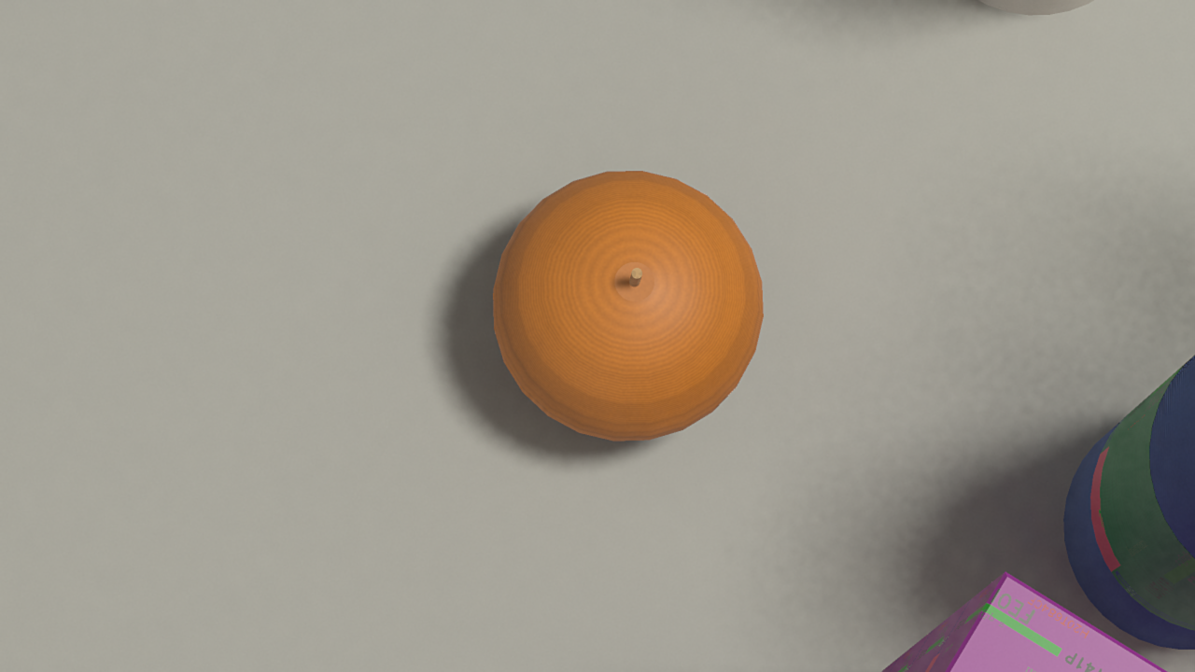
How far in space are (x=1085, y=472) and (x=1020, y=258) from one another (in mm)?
62

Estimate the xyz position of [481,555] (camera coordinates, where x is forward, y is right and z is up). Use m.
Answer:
(0.953, -0.028, -0.053)

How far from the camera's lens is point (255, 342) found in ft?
3.148

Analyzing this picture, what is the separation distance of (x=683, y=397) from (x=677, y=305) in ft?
0.075

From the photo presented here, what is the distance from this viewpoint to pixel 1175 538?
845mm

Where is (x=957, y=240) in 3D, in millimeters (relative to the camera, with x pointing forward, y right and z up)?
(972, 89, 24)

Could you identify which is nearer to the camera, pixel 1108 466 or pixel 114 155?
pixel 1108 466

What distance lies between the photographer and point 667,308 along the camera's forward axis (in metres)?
0.906

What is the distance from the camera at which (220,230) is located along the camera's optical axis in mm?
964

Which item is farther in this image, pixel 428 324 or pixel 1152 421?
pixel 428 324

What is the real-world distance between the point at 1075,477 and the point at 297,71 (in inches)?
8.51

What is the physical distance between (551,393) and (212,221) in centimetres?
10.4

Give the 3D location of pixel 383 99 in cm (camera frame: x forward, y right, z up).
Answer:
(97.2, -5.3, 5.9)

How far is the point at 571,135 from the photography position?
0.972m

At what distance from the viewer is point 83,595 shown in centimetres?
94.7

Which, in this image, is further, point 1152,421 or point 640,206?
point 640,206

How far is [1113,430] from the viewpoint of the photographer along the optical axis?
0.928 meters

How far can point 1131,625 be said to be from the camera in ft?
3.099

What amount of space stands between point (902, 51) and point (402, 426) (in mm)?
156

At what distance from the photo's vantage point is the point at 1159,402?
0.849 metres

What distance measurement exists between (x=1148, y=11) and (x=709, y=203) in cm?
13.6
